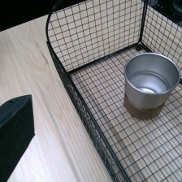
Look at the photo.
Find the depth of pixel [124, 104]. In cm, please. Tell me briefly.
Answer: 32.7 cm or so.
Guess how far pixel [129, 117] is from the lens. In cm, please. Answer in a sentence.
Answer: Pixel [129, 117] sits about 31.3 cm away.
In the actual world, pixel [85, 33] is how far from the cup @ [152, 84]? In cm, please. Tell me briefly.
Answer: ~23.9 cm
Say the depth of the cup @ [152, 84]. In cm, please. Tell me briefly.
Answer: Somewhere near 31.5 cm.
Is pixel [59, 119] further back in the scene than pixel [85, 33]? Answer yes or no.
Answer: No.
